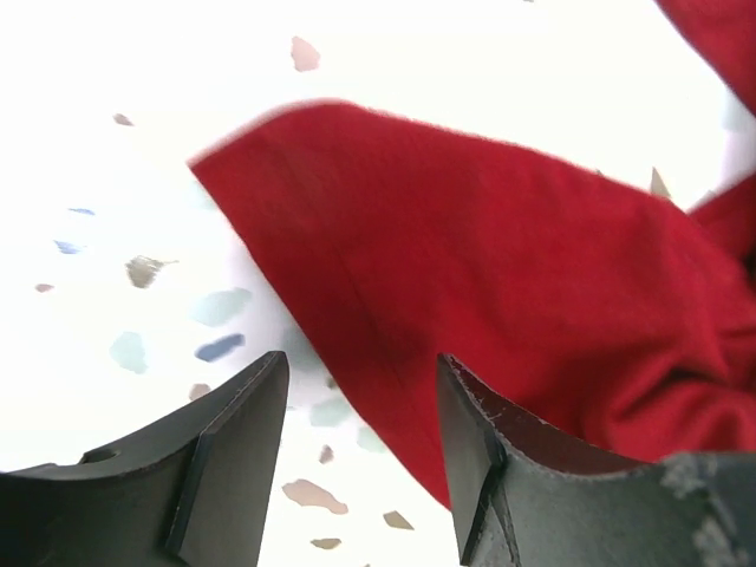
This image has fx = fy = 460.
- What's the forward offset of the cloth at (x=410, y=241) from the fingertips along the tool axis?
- Around 2.7 cm.
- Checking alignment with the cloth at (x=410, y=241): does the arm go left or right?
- Right.
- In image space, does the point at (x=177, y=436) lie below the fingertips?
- Yes.
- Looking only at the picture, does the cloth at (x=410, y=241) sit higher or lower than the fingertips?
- Higher.
